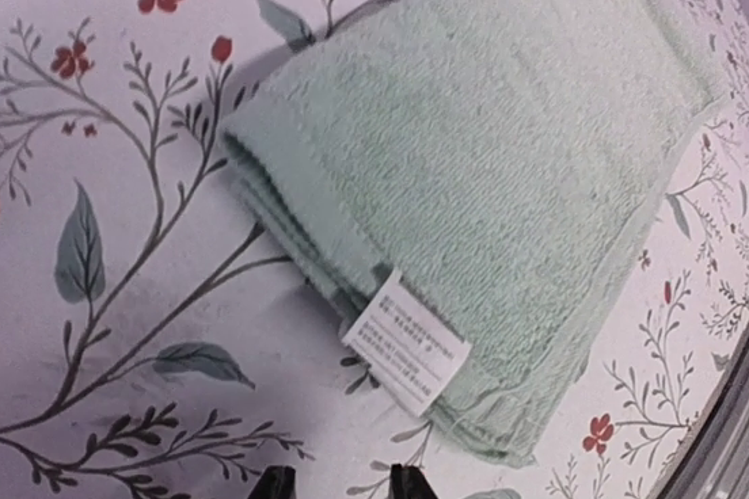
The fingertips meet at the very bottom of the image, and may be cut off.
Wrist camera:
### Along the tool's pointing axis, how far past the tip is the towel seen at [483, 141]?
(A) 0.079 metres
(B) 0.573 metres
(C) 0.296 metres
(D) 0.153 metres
(A) 0.079 metres

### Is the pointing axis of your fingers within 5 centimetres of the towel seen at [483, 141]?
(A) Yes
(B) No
(B) No

